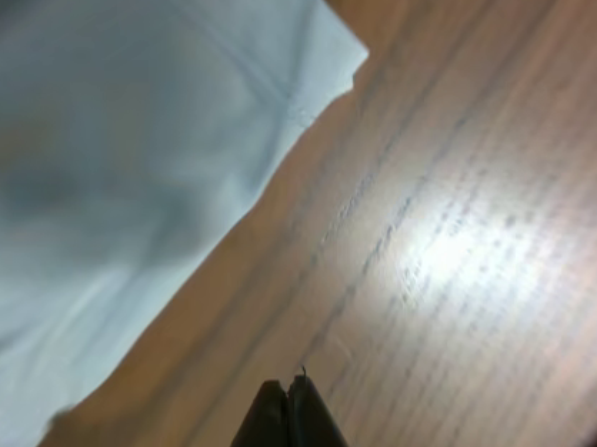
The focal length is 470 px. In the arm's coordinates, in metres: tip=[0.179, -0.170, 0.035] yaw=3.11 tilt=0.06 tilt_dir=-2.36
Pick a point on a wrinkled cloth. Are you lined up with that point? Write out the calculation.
Wrinkled cloth: at (66, 124)
Spot straight below the gripper: (276, 291)
Gap right in the picture ≈ -0.057 m
Gap up in the picture ≈ 0.051 m
Picture right, in the arm's axes = (cos(yaw), sin(yaw)) = (cos(3.11), sin(3.11)) = (-1.000, 0.032)
Picture up, in the arm's axes = (-sin(yaw), cos(yaw)) = (-0.032, -1.000)
Move = gap right * picture right + gap up * picture up = -0.057 * (-1.000, 0.032) + 0.051 * (-0.032, -1.000) = (0.055, -0.053) m
New position = tip + move = (0.179, -0.170) + (0.055, -0.053) = (0.234, -0.223) m
Distance to move = sqrt(0.055^2 + (-0.053)^2) = 0.076 m
Lined up (within 0.02 m)? 0.076 >= 0.02, so no
